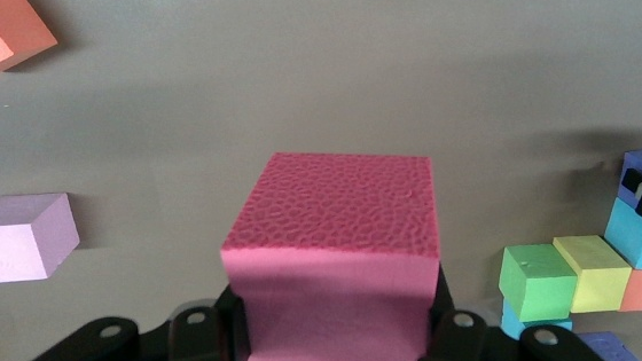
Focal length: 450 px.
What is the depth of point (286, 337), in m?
0.129
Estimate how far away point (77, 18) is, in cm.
39.4
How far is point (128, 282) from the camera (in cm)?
48.8
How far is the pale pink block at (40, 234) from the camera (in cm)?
43.4
